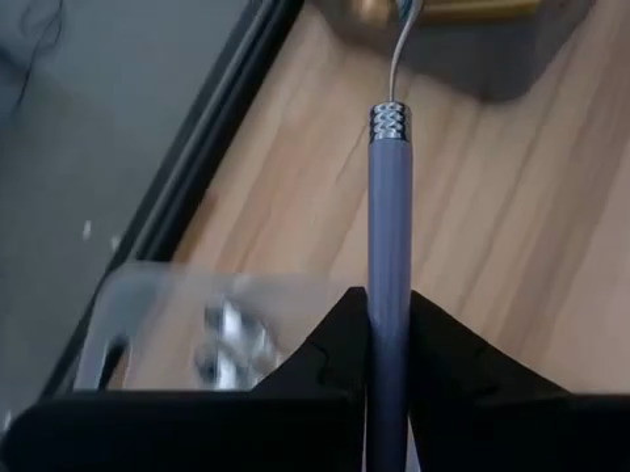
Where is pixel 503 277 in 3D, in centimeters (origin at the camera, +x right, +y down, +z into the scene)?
(10.6, 2.3, 23.2)

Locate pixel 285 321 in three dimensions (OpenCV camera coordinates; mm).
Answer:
(-18, 56, 277)

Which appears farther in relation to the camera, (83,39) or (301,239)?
(83,39)

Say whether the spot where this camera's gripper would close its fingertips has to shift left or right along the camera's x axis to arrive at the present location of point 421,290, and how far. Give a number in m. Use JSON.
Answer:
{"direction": "right", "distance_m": 0.045}

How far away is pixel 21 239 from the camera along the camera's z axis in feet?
4.649

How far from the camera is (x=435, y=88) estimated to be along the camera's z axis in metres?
0.281

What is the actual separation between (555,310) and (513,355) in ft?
0.110

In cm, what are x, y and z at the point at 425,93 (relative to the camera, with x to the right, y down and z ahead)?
(7.5, -9.6, 28.2)

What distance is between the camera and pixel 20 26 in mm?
1748

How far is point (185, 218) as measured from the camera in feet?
1.109

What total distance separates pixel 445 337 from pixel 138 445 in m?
0.055

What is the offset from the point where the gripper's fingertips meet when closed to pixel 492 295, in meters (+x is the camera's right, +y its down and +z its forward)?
(0.081, 0.013, 0.123)

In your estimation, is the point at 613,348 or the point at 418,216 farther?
the point at 418,216

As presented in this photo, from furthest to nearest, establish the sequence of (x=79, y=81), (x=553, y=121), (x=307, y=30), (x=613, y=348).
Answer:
1. (x=79, y=81)
2. (x=307, y=30)
3. (x=553, y=121)
4. (x=613, y=348)

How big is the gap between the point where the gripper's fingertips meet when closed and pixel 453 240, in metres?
0.155

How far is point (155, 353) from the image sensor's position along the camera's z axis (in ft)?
1.022

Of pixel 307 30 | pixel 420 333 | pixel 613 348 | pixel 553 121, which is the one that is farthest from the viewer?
pixel 307 30

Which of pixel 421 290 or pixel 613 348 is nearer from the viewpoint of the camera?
pixel 613 348

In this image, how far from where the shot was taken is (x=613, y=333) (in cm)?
20.3

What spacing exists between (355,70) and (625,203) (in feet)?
0.653

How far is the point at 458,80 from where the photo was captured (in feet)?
0.868

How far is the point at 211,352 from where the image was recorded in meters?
0.278

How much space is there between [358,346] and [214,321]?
22.8 cm

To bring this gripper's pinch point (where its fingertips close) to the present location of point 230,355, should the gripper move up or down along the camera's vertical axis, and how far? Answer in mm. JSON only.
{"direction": "down", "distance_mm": 55}

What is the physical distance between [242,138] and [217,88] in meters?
0.052

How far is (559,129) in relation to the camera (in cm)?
24.4

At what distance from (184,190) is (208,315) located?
103mm
